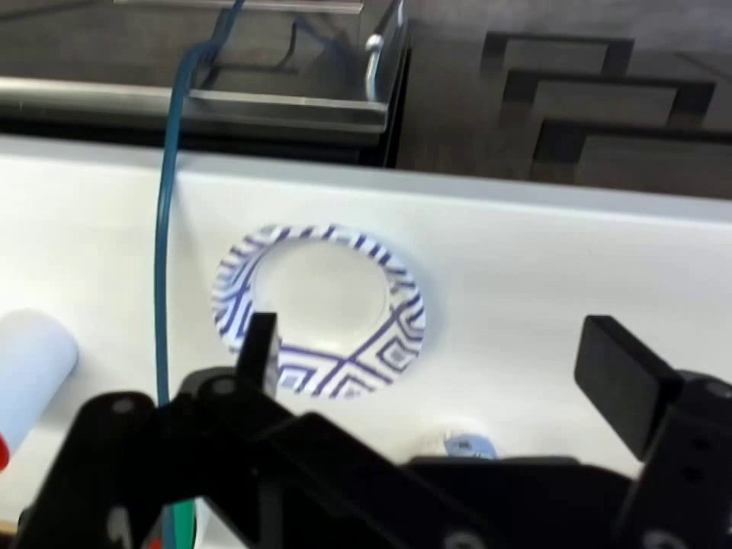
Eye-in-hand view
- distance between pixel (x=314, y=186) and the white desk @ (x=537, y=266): 0.159 m
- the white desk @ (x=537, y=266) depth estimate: 0.387 m
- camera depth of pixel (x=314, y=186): 0.360 m
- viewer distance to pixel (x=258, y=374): 0.125 m
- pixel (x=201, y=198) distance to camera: 0.369 m
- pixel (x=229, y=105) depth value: 0.356 m
